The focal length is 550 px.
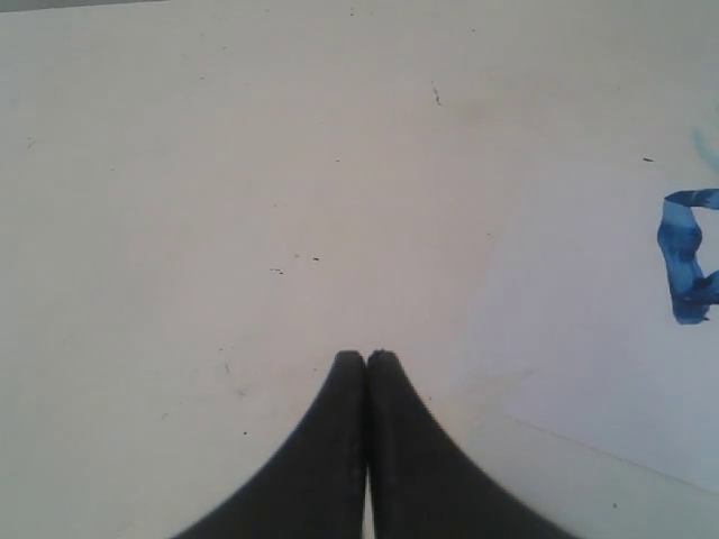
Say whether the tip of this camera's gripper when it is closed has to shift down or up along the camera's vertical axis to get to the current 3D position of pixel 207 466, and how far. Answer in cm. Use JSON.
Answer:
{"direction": "down", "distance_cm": 6.5}

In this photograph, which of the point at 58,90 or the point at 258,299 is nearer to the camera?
the point at 258,299

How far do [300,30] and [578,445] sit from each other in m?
0.492

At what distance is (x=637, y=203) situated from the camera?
35.9cm

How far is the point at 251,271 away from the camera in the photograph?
32.8 cm

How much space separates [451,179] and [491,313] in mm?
119

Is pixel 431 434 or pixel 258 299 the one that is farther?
pixel 258 299

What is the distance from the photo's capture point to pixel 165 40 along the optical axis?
22.74 inches

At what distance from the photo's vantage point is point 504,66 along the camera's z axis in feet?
1.663

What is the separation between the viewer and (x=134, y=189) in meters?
0.391

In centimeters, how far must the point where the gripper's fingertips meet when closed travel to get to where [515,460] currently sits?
15.1

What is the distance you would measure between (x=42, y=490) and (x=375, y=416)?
21.7cm

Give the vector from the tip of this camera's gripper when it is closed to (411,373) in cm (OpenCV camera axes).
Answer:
(2.5, 3.2, 15.5)

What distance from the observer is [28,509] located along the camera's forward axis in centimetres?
23.3

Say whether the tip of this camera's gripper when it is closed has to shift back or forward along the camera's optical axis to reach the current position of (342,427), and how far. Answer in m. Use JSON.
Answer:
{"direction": "back", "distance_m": 0.035}

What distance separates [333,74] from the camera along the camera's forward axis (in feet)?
1.669

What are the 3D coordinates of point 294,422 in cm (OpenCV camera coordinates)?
(-2.9, 8.2, 25.6)

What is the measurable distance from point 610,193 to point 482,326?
14.6 cm

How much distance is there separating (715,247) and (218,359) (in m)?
0.289

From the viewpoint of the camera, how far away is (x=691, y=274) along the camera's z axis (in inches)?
12.32

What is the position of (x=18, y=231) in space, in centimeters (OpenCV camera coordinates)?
(-22.0, -0.9, 36.4)

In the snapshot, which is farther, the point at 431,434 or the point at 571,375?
the point at 571,375

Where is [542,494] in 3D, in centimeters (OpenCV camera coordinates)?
(7.6, 10.3, 23.1)

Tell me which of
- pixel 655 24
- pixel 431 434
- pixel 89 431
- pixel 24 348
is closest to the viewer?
pixel 431 434

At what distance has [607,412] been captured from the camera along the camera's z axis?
0.257m

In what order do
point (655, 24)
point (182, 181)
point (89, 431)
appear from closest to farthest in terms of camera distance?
point (89, 431)
point (182, 181)
point (655, 24)

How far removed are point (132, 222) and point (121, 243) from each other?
19mm
